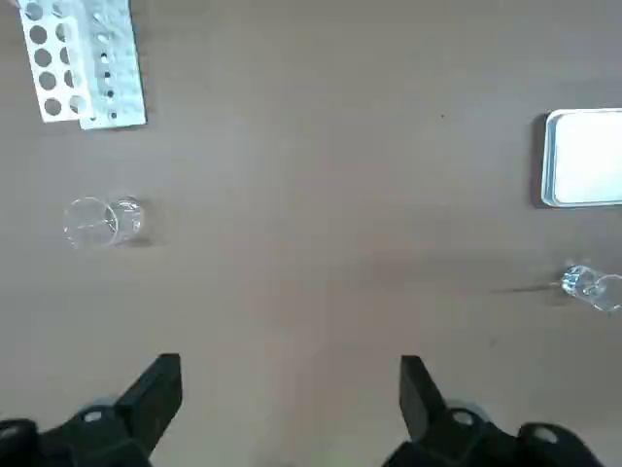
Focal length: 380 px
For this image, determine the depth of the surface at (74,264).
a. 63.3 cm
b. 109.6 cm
a
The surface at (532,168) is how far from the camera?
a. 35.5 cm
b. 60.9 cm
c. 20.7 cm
b
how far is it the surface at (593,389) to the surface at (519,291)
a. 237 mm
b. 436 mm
a
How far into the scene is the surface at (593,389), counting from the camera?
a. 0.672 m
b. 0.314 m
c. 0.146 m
a
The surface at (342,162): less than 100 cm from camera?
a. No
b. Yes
b
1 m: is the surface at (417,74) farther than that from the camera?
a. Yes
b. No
b
